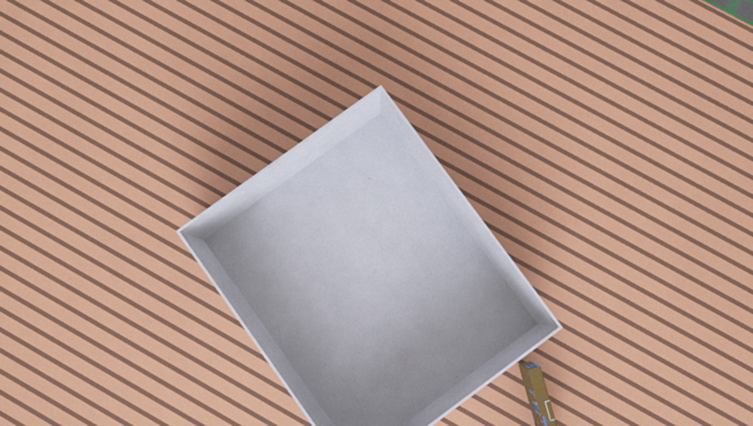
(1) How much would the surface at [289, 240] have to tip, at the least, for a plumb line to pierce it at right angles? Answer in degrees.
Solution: 0°
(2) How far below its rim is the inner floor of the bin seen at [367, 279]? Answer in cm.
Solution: 7.5 cm
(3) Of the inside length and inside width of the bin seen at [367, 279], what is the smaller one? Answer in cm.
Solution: 18.0 cm
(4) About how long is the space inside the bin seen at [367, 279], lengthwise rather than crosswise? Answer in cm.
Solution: 21.6 cm
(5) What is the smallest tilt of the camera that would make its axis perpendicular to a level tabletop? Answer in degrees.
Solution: 6°
